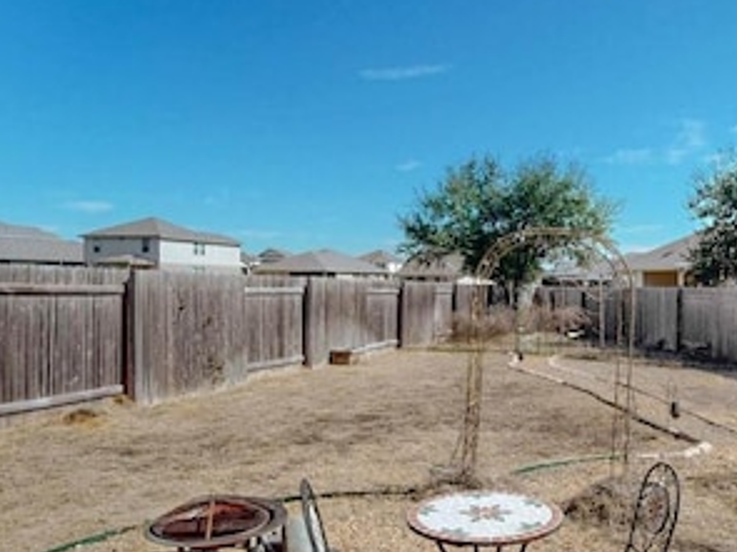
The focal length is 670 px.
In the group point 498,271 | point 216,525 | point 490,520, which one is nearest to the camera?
point 490,520

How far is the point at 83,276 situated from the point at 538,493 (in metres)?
7.29

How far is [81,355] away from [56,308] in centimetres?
74

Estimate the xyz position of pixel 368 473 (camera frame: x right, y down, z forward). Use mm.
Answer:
(59, 1857, 6466)

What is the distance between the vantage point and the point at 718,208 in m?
18.5

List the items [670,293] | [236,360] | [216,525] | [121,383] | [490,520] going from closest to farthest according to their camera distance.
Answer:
[490,520]
[216,525]
[121,383]
[236,360]
[670,293]

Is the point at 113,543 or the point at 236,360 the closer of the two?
the point at 113,543

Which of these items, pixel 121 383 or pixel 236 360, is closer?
pixel 121 383

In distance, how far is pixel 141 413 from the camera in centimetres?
1022

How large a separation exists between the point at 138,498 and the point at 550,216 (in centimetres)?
2017

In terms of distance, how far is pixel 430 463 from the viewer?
6.73 m

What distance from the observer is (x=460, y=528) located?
2.86 m

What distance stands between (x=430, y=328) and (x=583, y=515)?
15.7 meters

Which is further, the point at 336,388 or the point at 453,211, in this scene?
the point at 453,211

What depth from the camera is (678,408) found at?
26.9 feet

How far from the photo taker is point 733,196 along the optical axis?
1795cm

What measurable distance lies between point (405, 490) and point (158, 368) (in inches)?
247

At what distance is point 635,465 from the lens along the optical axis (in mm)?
5997

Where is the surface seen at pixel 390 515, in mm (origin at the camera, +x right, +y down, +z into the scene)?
(212, 1817, 5165)

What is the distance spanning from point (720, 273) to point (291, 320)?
43.2ft

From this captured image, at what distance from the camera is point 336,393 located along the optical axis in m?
11.6

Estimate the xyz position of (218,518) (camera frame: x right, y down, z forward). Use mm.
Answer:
(-865, 1512, 4517)

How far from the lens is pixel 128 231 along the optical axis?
42.0 m
